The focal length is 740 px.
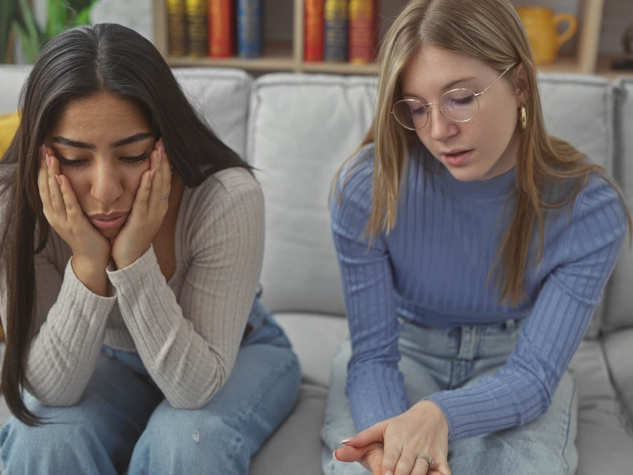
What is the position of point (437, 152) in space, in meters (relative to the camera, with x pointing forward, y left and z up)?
(1.09, -0.18, 0.12)

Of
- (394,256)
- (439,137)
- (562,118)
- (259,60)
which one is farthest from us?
(259,60)

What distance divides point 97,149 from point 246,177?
257mm

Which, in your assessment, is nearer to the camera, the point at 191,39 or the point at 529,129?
the point at 529,129

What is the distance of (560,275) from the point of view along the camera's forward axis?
118 cm

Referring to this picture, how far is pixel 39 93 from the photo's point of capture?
3.30ft

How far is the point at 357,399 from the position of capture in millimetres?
1179

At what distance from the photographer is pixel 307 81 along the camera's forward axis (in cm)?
164

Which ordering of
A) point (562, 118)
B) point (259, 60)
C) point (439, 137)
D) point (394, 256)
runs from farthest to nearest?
point (259, 60), point (562, 118), point (394, 256), point (439, 137)

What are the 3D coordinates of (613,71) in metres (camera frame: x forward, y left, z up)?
(2.27, -0.90, 0.50)

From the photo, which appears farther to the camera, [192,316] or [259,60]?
[259,60]

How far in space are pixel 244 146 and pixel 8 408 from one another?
74 centimetres

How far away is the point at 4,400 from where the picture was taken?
126 cm

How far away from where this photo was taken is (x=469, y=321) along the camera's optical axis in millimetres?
1296

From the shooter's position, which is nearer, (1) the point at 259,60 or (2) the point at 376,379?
(2) the point at 376,379

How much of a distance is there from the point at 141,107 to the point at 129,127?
0.04 m

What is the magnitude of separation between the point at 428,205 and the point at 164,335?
1.55ft

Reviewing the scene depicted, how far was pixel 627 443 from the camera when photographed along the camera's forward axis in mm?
1213

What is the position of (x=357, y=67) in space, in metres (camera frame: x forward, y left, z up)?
(2.27, -0.12, 0.52)

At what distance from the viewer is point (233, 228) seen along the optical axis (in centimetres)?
112

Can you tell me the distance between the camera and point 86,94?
3.25ft

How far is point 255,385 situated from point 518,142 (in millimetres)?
563

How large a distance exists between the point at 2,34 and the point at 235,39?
2.43 ft
